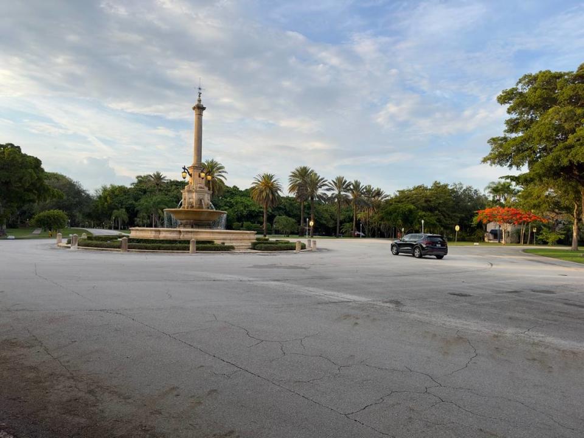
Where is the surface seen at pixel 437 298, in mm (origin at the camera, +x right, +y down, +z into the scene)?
(3382, 1865, 9445)

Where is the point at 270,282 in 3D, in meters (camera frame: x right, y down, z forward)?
(-0.61, 1.80, 11.50)

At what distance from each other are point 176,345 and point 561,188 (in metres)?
35.3

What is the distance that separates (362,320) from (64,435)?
15.8 feet

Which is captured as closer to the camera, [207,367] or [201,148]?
[207,367]

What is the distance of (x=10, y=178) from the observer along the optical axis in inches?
1836

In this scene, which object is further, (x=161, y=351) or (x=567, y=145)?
(x=567, y=145)

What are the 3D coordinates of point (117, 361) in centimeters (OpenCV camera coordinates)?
(-199, 163, 464)

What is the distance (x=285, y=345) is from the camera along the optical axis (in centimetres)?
536

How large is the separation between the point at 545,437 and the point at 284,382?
227 centimetres

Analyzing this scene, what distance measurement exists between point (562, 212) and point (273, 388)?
49586mm

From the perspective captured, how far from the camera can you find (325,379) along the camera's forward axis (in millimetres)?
4234

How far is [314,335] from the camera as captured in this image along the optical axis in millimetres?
5906

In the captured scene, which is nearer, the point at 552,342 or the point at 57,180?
the point at 552,342

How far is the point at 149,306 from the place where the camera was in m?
7.61

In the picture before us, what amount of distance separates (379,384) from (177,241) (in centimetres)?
2474

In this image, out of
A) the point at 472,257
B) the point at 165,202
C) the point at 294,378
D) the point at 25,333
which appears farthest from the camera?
the point at 165,202

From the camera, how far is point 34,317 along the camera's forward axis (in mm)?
6496

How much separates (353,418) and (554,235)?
64.6 metres

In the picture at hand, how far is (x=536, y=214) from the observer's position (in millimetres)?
43594

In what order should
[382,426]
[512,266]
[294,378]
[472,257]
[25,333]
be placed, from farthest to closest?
[472,257] → [512,266] → [25,333] → [294,378] → [382,426]

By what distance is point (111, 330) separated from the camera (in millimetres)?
5902

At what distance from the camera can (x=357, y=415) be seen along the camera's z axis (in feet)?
11.3
